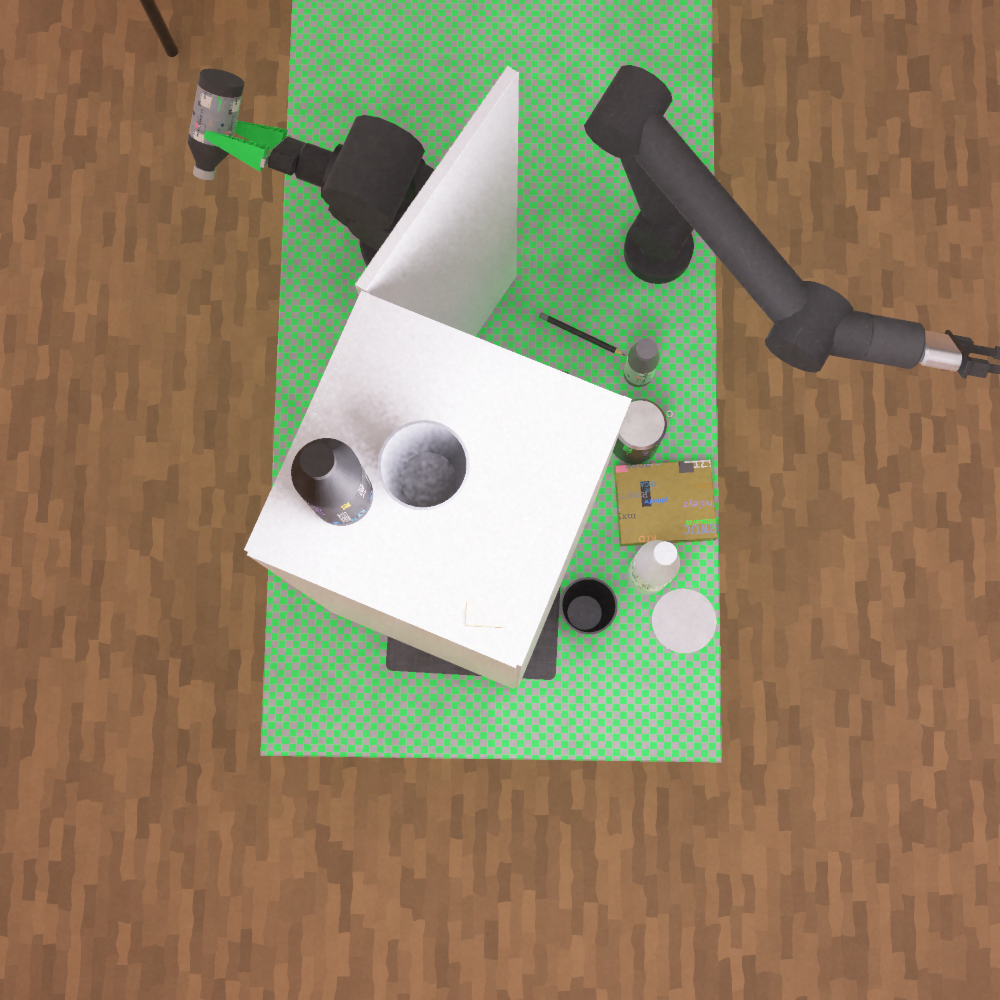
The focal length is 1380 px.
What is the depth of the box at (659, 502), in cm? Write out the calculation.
True size ~ 13.9 cm
Edge pixels: (617, 506), (713, 499)
Apparent size = sqrt((713 - 617)**2 + (506 - 499)**2) = 96 px
Depth = focal length * true size / apparent size = 1380 * 13.9 / 96 = 199.8 cm
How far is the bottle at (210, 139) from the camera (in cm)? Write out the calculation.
True size ~ 15.3 cm
Edge pixels: (203, 179), (223, 71)
Apparent size = sqrt((223 - 203)**2 + (179 - 71)**2) = 110 px
Depth = focal length * true size / apparent size = 1380 * 15.3 / 110 = 191.9 cm
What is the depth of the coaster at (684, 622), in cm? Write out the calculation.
True size ~ 9.0 cm
Edge pixels: (684, 589), (684, 652)
Apparent size = 652 - 589 = 63 px
Depth = focal length * true size / apparent size = 1380 * 9.0 / 63 = 197.1 cm
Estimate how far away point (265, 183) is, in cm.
299.9
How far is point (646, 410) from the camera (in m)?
1.930
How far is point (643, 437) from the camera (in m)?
1.924
